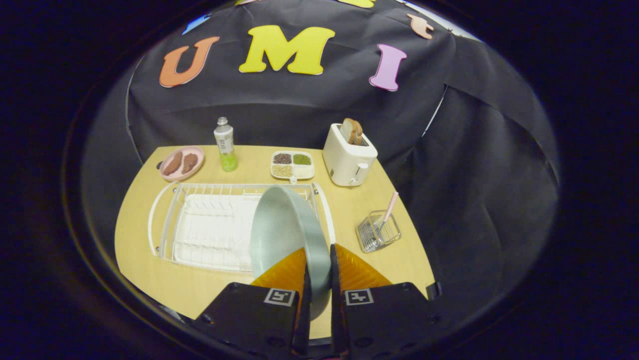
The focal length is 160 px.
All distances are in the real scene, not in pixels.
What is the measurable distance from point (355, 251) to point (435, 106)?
102.4 cm

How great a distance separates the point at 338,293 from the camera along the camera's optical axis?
0.237ft

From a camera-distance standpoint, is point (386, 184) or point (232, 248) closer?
point (232, 248)

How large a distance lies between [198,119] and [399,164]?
1.259 meters

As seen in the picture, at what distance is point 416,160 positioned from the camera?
0.930 metres

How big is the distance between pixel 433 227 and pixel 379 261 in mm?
592

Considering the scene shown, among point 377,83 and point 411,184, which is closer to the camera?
point 377,83

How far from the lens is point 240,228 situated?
37.0cm

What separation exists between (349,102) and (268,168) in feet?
1.642

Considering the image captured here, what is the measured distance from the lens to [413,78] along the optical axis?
55.8cm

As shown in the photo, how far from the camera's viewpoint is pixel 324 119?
2.342 ft

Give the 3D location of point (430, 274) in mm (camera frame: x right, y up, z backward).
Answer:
(375, -363, -378)

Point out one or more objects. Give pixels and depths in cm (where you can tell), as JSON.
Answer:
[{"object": "pink checked handle", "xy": [389, 208], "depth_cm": 39.3}, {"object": "small wire basket", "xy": [378, 233]}, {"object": "pale grey-green plate", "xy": [282, 227]}, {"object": "white wire dish rack", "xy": [199, 235]}, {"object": "wooden table", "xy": [170, 285]}]

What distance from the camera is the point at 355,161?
0.504 metres

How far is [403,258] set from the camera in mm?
420

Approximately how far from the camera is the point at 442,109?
0.664 meters

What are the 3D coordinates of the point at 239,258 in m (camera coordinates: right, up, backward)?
(-0.201, -0.202, -0.302)

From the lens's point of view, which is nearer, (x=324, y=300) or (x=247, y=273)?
(x=324, y=300)
